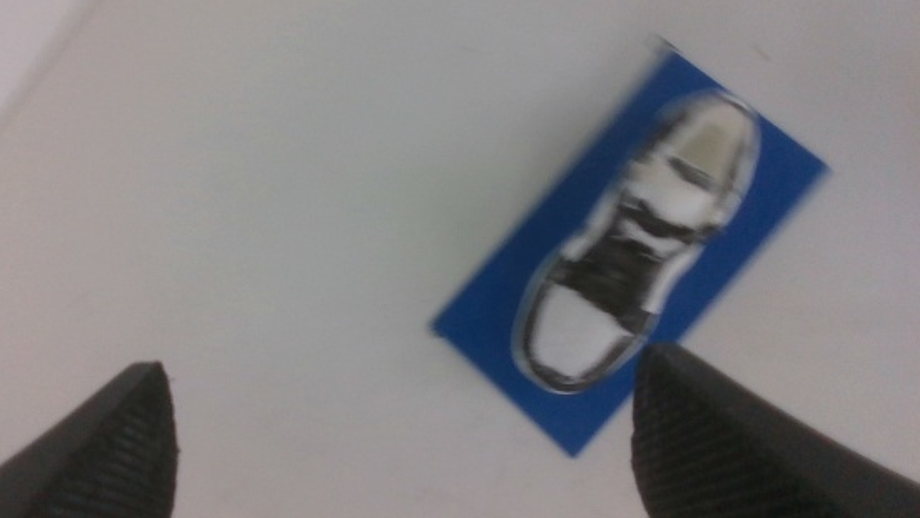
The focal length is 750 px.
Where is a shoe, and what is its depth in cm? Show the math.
Position in the image: (628, 243)
Opposite edges: (532, 379), (751, 109)
Size in the image = √((751 - 532)² + (379 - 109)²) = 348 px
True size ≈ 15.5 cm
Distance from the camera = focal length · true size / size in the image = 750 · 15.5 / 348 = 33.4 cm
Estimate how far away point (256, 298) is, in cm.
43.4
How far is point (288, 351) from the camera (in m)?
0.424
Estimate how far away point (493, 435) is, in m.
0.391
